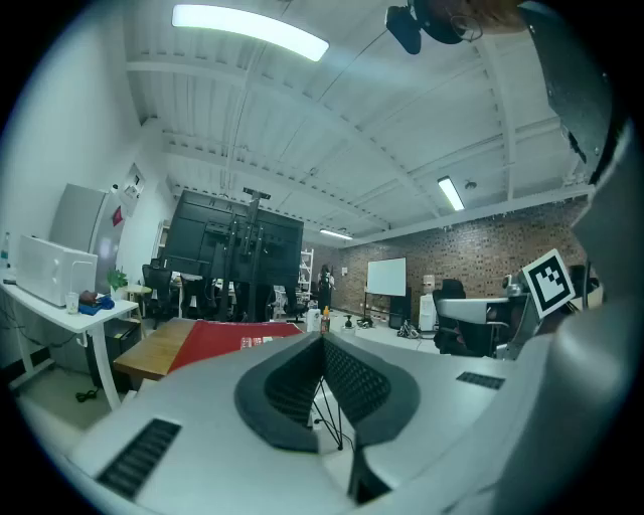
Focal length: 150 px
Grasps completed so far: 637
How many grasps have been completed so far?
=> So far, 637 grasps have been completed.
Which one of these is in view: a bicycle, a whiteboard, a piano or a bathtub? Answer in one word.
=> Whiteboard
The bottle @ 325,320 is how far from the camera? Round it.
=> 3 feet
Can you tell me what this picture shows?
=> A fisheye view from a robot's gripper shows an office-like room with a brick-patterned wall, desks and chairs, a large screen on a stand, and a table with a red covering.
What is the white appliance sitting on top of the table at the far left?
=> It looks like a microwave.
